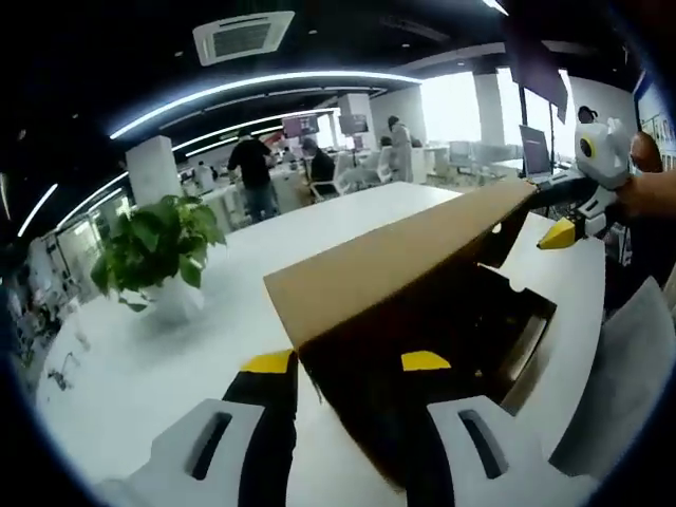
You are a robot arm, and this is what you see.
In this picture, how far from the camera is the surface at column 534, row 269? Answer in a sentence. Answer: Looking through the camera, the surface at column 534, row 269 is about 0.39 m away.
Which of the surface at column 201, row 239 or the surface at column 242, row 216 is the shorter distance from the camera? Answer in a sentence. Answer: Depth-wise, of the surface at column 201, row 239 and the surface at column 242, row 216, the nearer is the surface at column 201, row 239.
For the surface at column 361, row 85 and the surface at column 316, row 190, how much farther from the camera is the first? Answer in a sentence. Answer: The front-to-back separation from the surface at column 316, row 190 back to the surface at column 361, row 85 is 2.10 m.
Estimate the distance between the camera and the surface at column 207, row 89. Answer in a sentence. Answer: In this image, the depth of the surface at column 207, row 89 is roughly 2.48 m.
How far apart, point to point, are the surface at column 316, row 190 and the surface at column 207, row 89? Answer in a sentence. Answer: The surface at column 316, row 190 and the surface at column 207, row 89 sit about 2.83 m from each other.
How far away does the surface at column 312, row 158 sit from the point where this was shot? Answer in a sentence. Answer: The surface at column 312, row 158 lies at roughly 2.70 m from the camera.
